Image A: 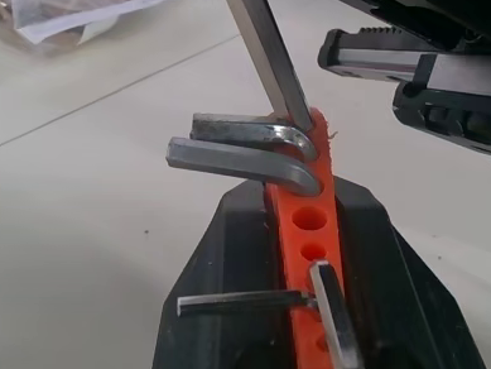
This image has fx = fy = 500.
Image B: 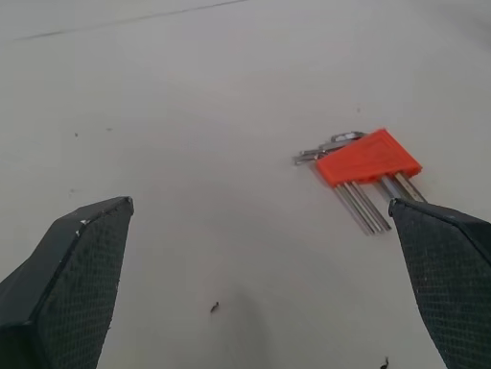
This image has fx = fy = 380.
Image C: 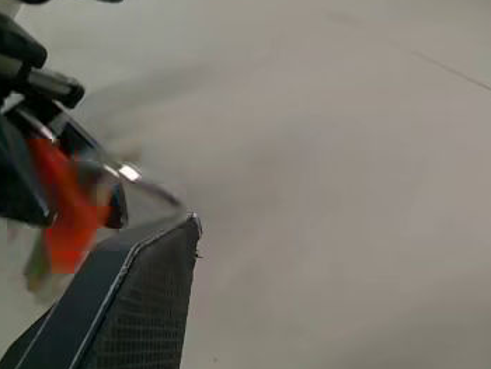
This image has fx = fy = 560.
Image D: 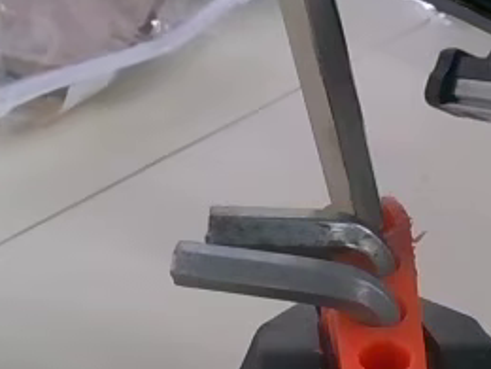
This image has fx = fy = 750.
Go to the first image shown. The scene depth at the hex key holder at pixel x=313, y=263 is 6.6 cm.
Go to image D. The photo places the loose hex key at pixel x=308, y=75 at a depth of 7.3 cm.
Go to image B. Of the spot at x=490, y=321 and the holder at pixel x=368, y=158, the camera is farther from the holder at pixel x=368, y=158.
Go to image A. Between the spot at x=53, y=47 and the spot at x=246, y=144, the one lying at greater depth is the spot at x=53, y=47.
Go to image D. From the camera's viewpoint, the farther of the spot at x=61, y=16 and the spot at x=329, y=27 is the spot at x=61, y=16.
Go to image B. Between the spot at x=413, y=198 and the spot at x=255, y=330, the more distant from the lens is the spot at x=413, y=198.
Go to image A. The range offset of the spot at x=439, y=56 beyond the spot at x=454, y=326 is 3.5 cm.
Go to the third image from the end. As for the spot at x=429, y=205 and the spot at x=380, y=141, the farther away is the spot at x=380, y=141.
